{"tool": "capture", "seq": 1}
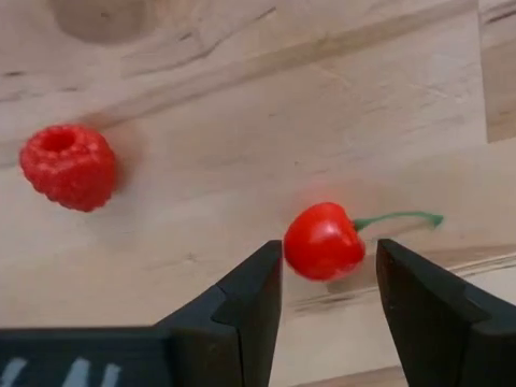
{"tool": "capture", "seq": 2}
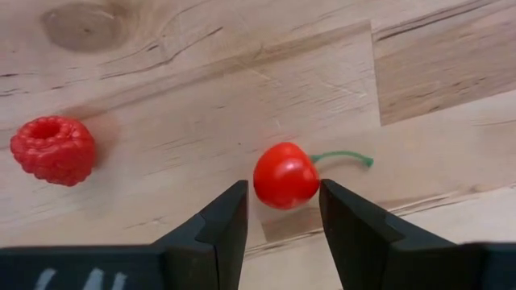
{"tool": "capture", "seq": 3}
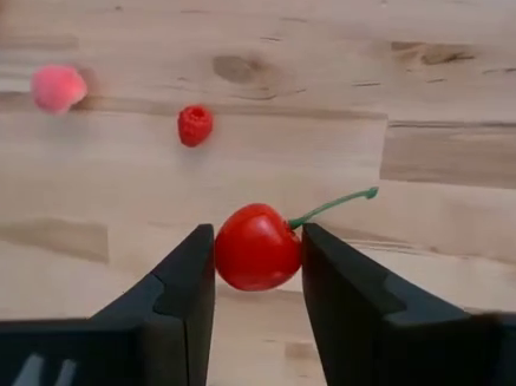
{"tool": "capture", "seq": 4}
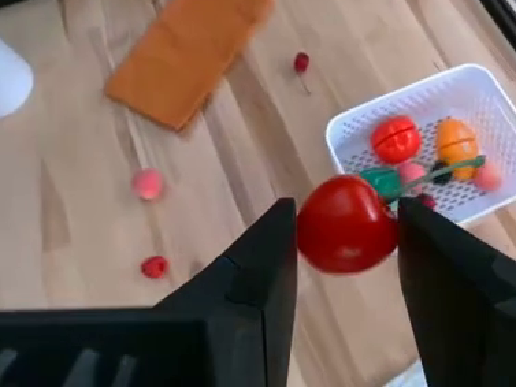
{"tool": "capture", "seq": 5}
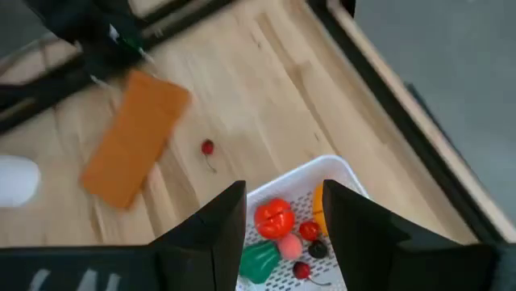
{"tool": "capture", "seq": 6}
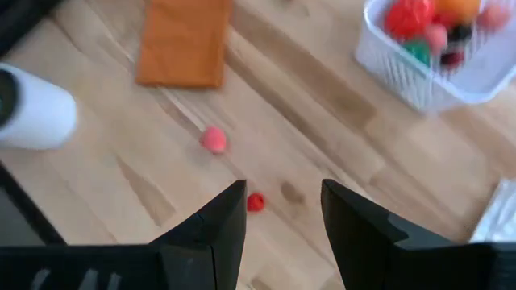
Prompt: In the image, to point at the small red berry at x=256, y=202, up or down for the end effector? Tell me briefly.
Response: Go down.

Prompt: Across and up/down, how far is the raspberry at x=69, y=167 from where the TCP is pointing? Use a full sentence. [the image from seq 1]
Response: Move 7 cm left and 3 cm up to align with the raspberry at x=69, y=167.

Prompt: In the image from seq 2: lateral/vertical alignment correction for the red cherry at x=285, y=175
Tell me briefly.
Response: Correction is 0 cm left and 1 cm up.

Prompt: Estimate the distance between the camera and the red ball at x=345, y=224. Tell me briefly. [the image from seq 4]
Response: The camera is 10 cm from the red ball at x=345, y=224.

